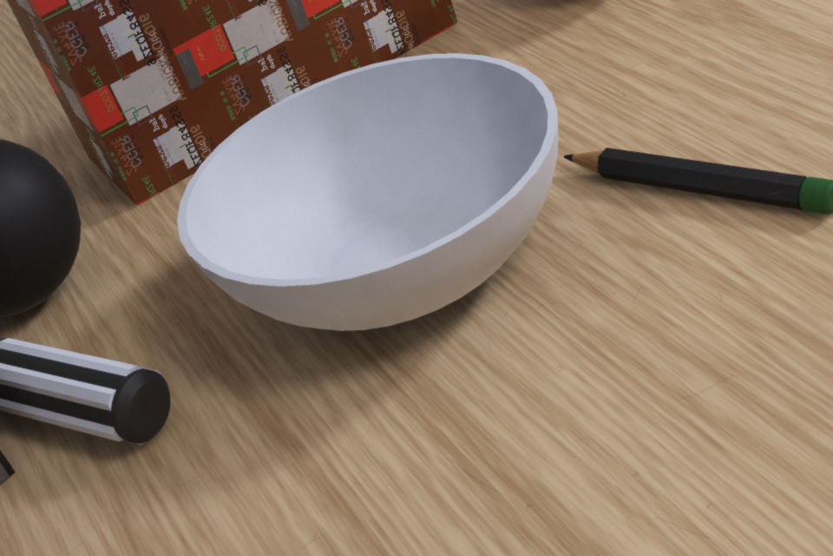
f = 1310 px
Please report the distance between the lens and pixel x=404, y=47. I need it in inches. Just the number.
=> 22.6
Tell me the distance from the viewpoint to pixel x=167, y=526. I need it in inches. Just the number.
=> 15.0
Measured from the camera, is the bowl near x=375, y=191 farther than pixel x=331, y=54? Write 1 for yes and 0 for no.
=> 0
Please identify which of pixel x=448, y=162 and pixel x=442, y=468 is nearest the camera.
=> pixel x=442, y=468
Between the pencil near x=711, y=179 and pixel x=267, y=88, how much farther out is the latter (inches)? Just the number.
=> 4.9
